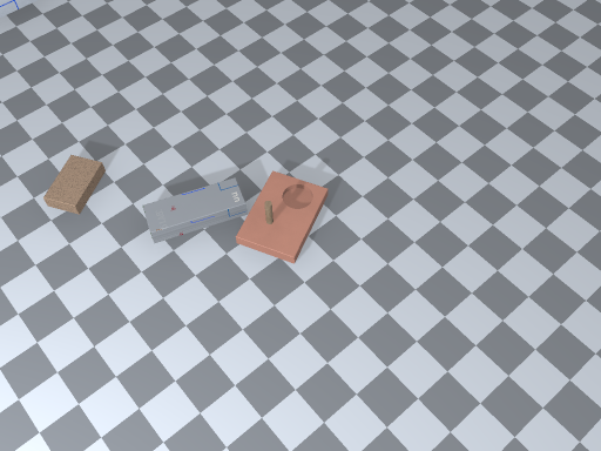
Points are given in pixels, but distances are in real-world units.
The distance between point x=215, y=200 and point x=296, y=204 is 4 inches.
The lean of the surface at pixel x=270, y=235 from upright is 90°.
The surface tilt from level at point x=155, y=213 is 0°.
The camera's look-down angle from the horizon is 57°.
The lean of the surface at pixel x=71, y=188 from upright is 90°.
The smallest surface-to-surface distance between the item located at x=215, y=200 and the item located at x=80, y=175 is 3 inches.
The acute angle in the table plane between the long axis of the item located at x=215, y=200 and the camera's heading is 70°.
